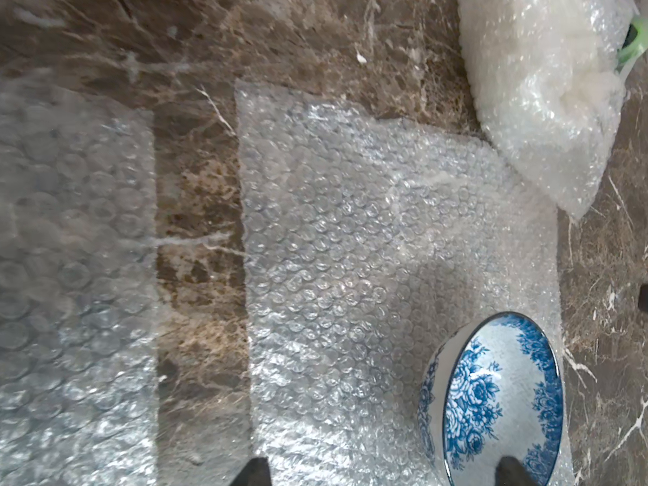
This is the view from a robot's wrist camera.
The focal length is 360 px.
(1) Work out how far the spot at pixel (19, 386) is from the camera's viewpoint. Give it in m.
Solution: about 0.15m
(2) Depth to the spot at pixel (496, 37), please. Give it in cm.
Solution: about 24cm
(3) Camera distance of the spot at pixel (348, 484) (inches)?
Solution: about 8in
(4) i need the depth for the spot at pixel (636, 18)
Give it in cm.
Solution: about 36cm
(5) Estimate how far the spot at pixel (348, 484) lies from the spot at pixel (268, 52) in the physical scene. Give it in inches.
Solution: about 9in
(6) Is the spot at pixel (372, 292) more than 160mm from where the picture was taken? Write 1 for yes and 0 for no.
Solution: 1
